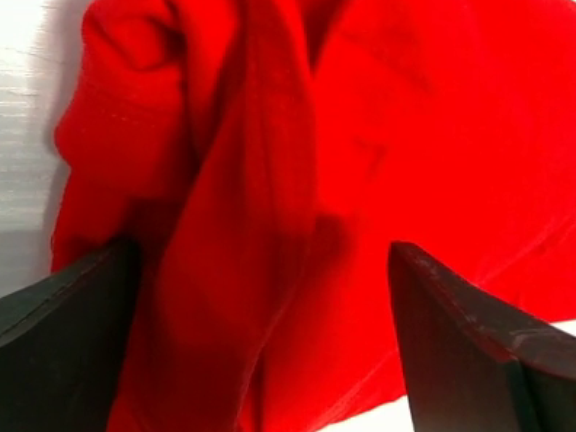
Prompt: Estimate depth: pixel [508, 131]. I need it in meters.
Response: 0.170

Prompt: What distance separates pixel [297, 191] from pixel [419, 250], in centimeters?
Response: 3.8

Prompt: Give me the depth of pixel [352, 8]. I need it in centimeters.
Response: 11.5

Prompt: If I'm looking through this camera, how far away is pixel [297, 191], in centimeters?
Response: 11.5

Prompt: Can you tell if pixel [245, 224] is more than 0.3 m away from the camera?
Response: No

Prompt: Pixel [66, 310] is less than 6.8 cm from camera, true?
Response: No

